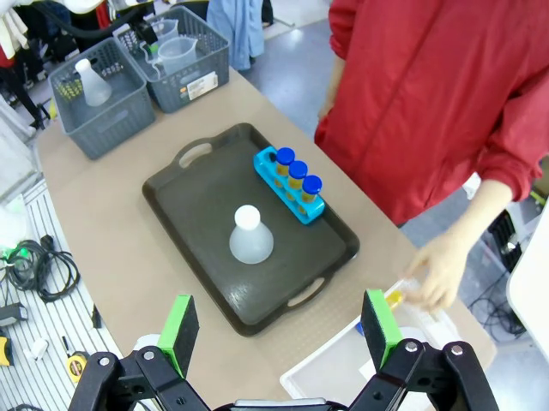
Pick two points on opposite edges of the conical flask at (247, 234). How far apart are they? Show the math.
Actual span ≈ 7.6 cm
Endpoints: (231, 234), (272, 234)
Span in the image = 272 - 231 = 41 px
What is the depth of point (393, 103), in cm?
53.4
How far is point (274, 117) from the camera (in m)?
0.734
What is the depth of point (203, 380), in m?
0.494
